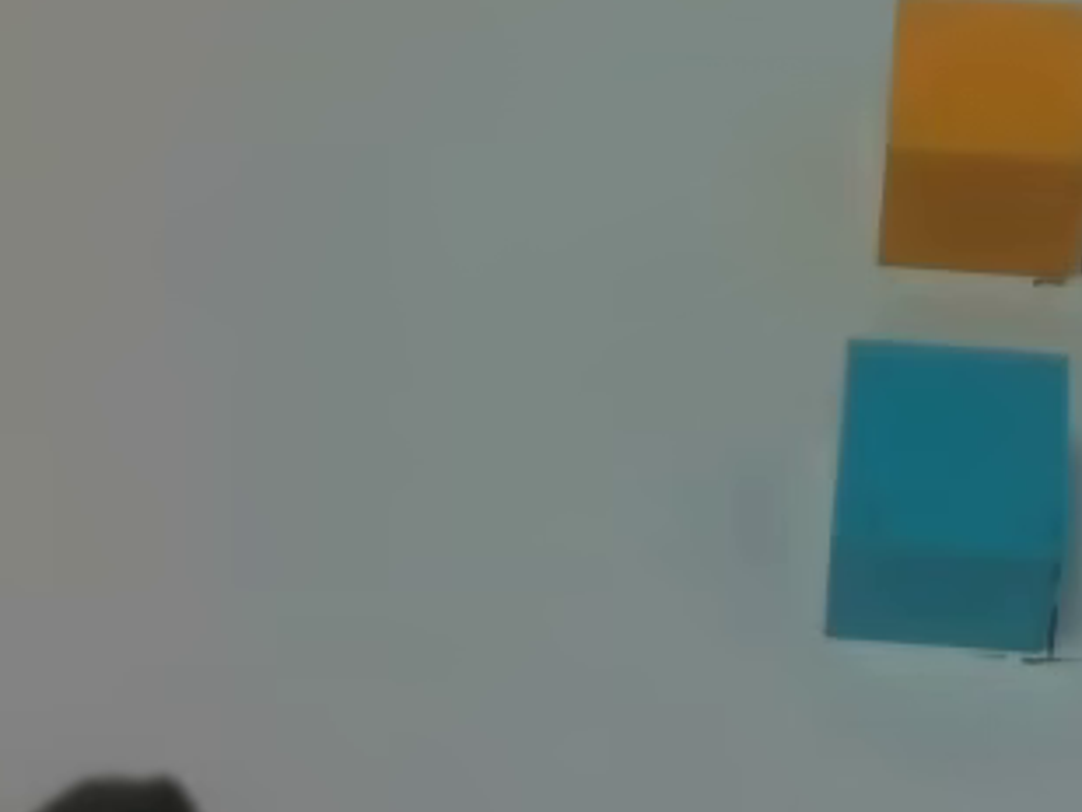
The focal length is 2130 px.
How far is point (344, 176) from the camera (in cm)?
44.9
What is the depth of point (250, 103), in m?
0.459
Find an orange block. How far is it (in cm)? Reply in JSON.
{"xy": [989, 155], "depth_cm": 40.9}
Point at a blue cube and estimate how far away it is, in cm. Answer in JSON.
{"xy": [950, 537], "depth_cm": 36.3}
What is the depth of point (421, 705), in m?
0.385
